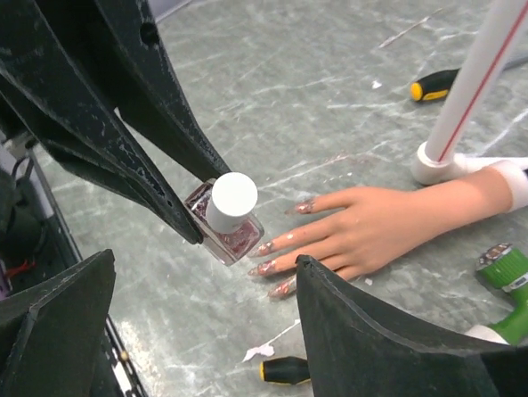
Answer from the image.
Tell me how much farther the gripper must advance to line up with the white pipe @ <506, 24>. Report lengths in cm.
16.1 cm
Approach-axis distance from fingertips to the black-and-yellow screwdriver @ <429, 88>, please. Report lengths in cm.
31.8 cm
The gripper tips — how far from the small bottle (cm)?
3.0 cm
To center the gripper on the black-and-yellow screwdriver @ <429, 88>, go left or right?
Right
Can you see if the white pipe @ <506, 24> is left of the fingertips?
No
